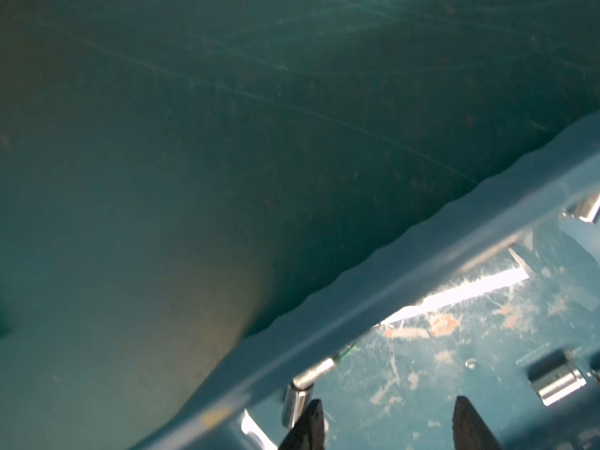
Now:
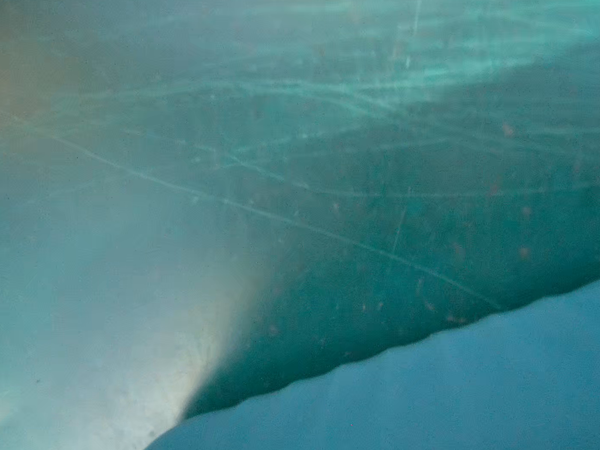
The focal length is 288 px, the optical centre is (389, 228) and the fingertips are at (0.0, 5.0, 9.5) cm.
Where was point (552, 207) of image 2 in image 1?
[490, 78]
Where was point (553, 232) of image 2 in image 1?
[493, 102]
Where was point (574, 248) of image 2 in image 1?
[511, 116]
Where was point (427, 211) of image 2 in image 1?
[389, 87]
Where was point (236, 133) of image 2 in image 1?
[221, 20]
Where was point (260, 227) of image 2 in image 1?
[250, 109]
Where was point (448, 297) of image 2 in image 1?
[411, 165]
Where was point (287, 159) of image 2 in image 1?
[267, 44]
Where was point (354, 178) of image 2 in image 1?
[325, 59]
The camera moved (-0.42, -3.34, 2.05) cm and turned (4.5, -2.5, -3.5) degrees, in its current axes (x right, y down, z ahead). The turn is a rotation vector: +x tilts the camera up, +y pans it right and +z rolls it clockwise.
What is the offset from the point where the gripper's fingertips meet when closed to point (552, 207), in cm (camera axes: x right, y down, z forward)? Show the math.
Match in image 1: (490, 78)
Lens distortion: small, but non-square pixels can throw off triangulation
Depth by eye ≈ 8.4 cm
Right of the camera = (x − centre x) × depth ÷ focal length = (552 − 389) × 8.4 ÷ 288 = 4.8 cm
Down from the camera = (y − centre y) × depth ÷ focal length = (207 − 228) × 8.4 ÷ 288 = -0.6 cm
From the fingertips = (right, down, depth) − fingertips = (4.8, -0.6, 8.4) − (0.0, 5.0, 9.5) = (4.8, -5.6, -1.1) cm
Would the fingertips close on that exact spot? no
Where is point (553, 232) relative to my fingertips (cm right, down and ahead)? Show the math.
Match in image 1: (493, 102)
Lens distortion: small, but non-square pixels can throw off triangulation
Depth by eye ≈ 8.5 cm
Right of the camera = (x − centre x) × depth ÷ focal length = (553 − 389) × 8.5 ÷ 288 = 4.8 cm
Down from the camera = (y − centre y) × depth ÷ focal length = (232 − 228) × 8.5 ÷ 288 = 0.1 cm
From the fingertips = (right, down, depth) − fingertips = (4.8, 0.1, 8.5) − (0.0, 5.0, 9.5) = (4.8, -4.9, -1.0) cm
Would the fingertips close on that exact spot? no
